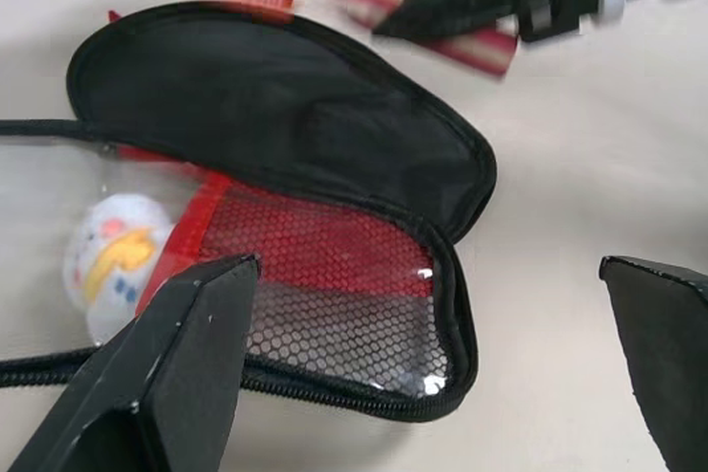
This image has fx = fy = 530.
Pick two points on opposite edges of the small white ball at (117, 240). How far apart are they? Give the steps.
True size ≈ 5.3 cm
Edges: (84, 317), (138, 194)
Size in the image = sqrt((138 - 84)^2 + (317 - 194)^2) = 134 px
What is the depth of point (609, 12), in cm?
23.9
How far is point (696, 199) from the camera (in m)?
0.337
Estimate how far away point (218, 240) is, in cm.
20.3
